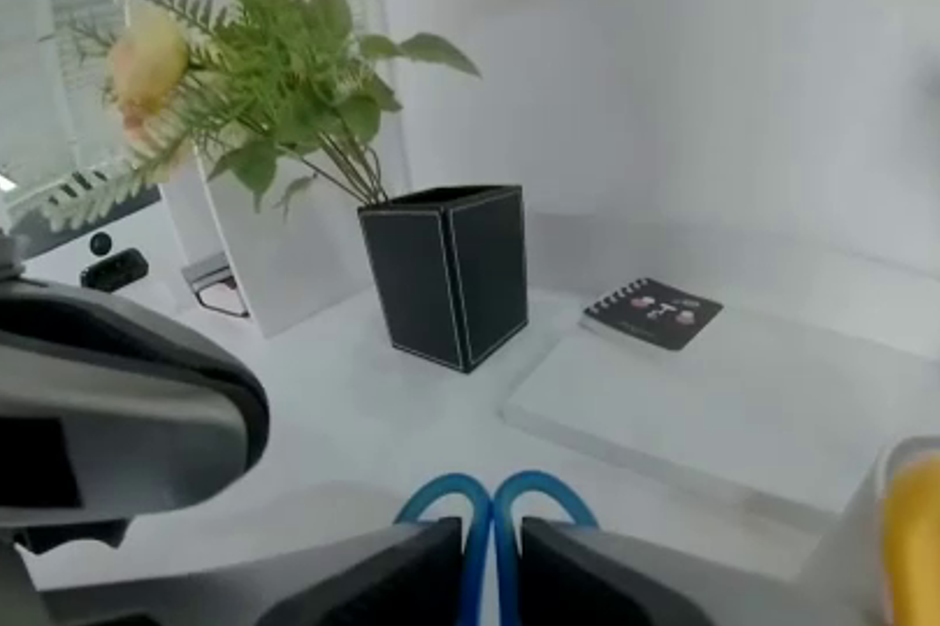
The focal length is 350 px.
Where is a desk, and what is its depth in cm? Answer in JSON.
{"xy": [323, 397], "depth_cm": 24.9}
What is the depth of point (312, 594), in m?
0.05
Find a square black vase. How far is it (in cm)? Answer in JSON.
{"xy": [446, 274], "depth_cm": 21.6}
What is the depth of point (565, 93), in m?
0.29
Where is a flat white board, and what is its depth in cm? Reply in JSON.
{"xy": [764, 406], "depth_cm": 17.1}
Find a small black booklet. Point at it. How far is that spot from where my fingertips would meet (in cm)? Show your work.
Where the fingertips would meet: at (469, 512), depth ≈ 10.7 cm
Small black booklet: at (651, 314), depth ≈ 25.9 cm
Ahead = object depth - fingertip depth = 25.9 - 10.7 = 15.2 cm
Right of the fingertips ≈ 13.2 cm
Down from the fingertips ≈ -8.0 cm
Straight-line distance = √(ahead² + right² + down²) = √(15.2² + 13.2² + (-8.0)²) = 21.7 cm
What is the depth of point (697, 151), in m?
0.25
